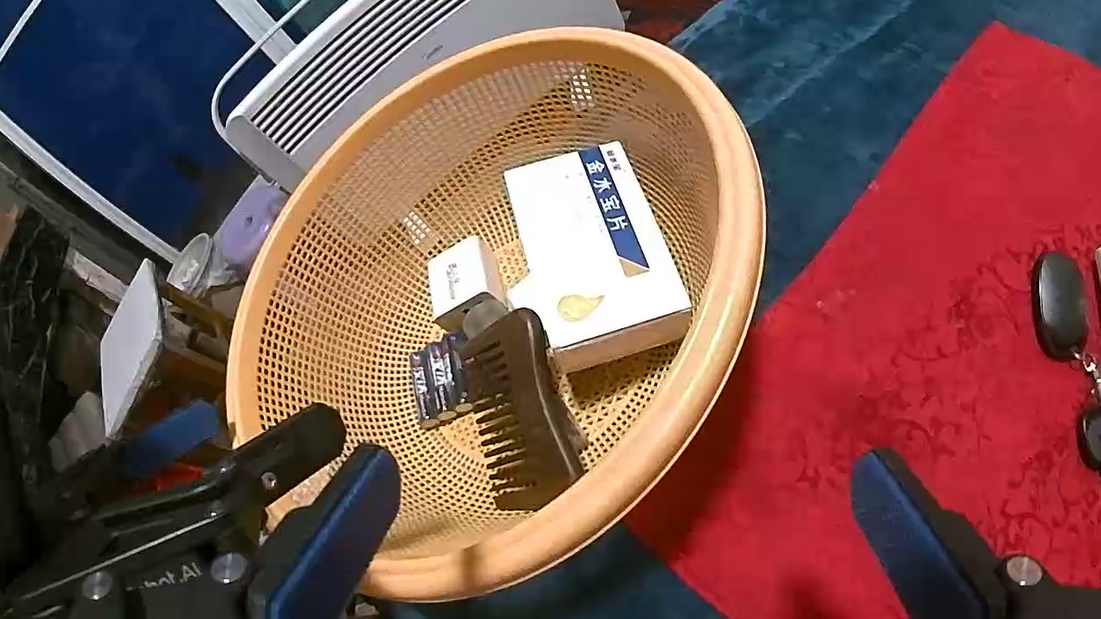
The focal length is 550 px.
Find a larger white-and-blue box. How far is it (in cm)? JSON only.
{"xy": [592, 257], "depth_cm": 24.0}
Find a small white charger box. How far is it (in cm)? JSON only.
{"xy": [464, 279], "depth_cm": 29.7}
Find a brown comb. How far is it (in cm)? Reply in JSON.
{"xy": [526, 425], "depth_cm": 24.1}
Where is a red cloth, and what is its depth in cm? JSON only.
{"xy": [936, 319], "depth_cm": 22.9}
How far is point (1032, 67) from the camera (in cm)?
27.0
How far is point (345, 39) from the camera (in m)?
0.747
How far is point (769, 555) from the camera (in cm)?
20.7
